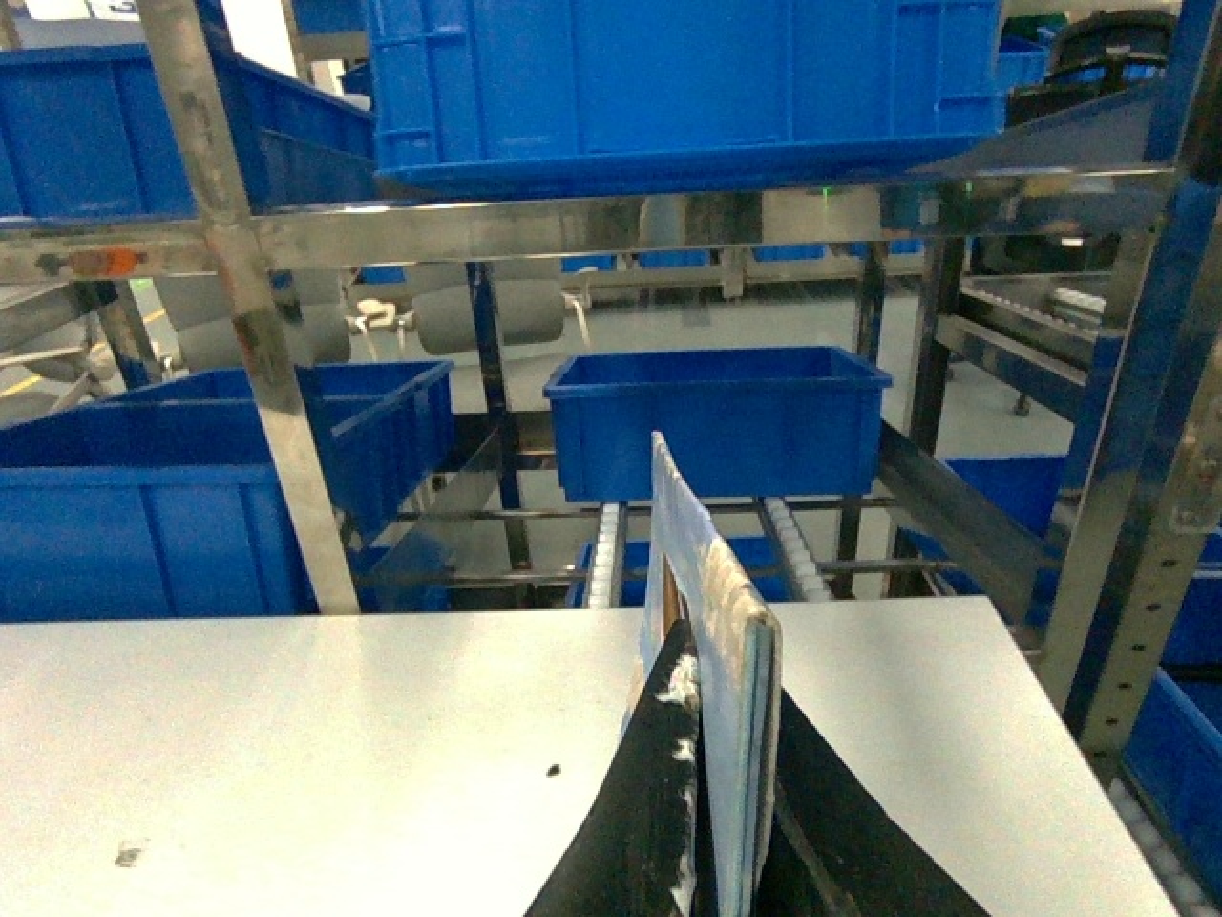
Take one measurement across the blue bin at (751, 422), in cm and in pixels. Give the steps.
True span ≈ 44.0 cm
Endpoints: (553, 429), (878, 419)
Span in the image = √((878 − 553)² + (429 − 419)²) = 325 px
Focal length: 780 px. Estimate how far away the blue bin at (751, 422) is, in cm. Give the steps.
Distance from the camera = focal length × true span ÷ span in the image = 780 × 44.0 ÷ 325 = 105.6 cm
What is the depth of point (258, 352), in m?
0.585
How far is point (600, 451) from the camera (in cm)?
104.5
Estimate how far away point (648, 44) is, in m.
0.492
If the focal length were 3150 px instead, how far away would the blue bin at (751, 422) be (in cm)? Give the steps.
Distance from the camera = focal length × true span ÷ span in the image = 3150 × 44.0 ÷ 325 = 426.5 cm
